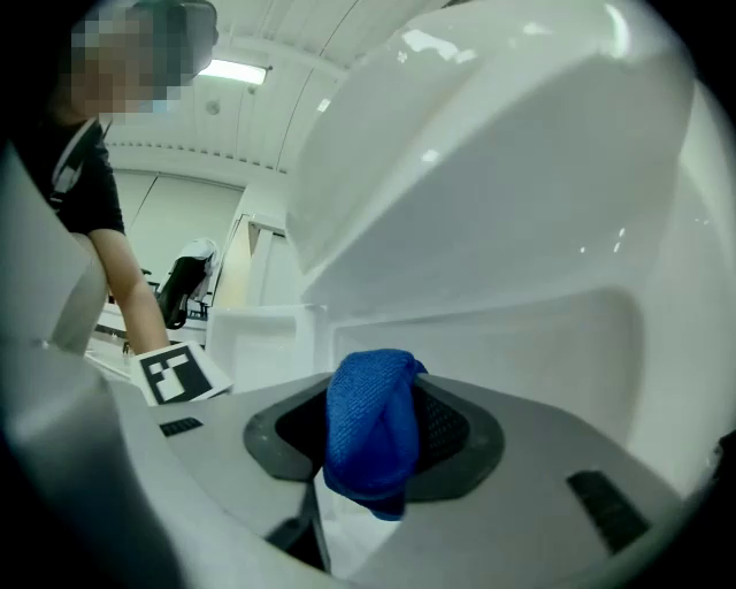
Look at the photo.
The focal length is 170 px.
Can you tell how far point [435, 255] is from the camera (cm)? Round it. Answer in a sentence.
The depth is 7 centimeters.
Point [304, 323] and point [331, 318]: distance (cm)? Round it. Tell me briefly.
Close to 4 centimeters.
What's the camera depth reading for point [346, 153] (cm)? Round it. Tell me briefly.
6 centimeters from the camera.
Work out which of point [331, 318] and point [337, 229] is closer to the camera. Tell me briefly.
Point [337, 229].
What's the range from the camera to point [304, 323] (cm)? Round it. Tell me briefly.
Maybe 21 centimeters.
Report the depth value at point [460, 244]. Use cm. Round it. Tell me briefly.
Around 6 centimeters.
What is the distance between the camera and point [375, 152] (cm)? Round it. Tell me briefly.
About 6 centimeters.
